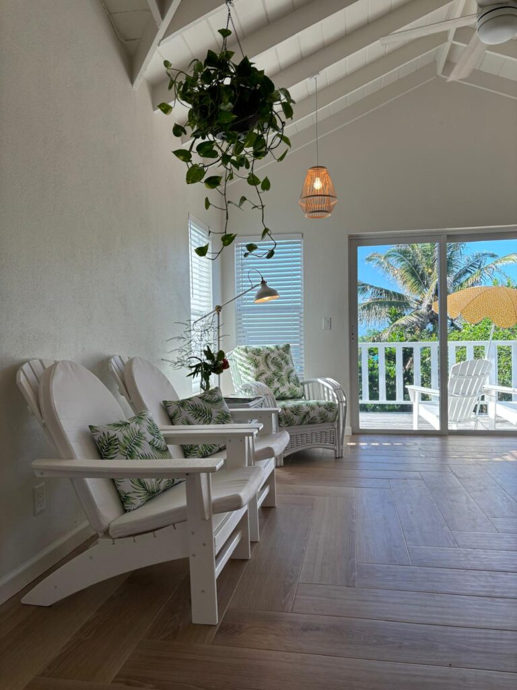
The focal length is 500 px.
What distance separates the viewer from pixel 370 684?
1.41 m

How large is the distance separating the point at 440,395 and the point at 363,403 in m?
0.78

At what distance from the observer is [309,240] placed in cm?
520

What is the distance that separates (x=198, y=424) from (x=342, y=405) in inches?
74.7

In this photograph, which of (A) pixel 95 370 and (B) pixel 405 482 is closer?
(A) pixel 95 370

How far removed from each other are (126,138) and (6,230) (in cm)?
135

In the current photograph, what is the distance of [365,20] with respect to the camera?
395 cm

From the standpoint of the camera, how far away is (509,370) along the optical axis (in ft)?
16.9

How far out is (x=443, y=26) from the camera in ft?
8.72

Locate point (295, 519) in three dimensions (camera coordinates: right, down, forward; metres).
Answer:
(0.21, 0.97, 2.76)

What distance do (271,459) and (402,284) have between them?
3146mm

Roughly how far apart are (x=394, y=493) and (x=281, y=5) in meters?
3.36

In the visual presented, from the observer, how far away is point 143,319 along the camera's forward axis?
328 cm

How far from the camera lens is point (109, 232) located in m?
2.81

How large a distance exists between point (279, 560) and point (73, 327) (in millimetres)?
1471

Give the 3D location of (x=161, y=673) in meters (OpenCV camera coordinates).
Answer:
(-0.29, 0.98, 1.48)

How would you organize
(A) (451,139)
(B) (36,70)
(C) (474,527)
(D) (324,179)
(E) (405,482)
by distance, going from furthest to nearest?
(A) (451,139), (D) (324,179), (E) (405,482), (C) (474,527), (B) (36,70)

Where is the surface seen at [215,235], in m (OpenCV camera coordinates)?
(-0.44, -1.12, 5.08)

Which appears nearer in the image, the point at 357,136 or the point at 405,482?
the point at 405,482

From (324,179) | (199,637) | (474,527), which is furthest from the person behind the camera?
(324,179)

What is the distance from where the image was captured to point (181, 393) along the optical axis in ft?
13.3

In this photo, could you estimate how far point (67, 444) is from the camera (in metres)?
1.91
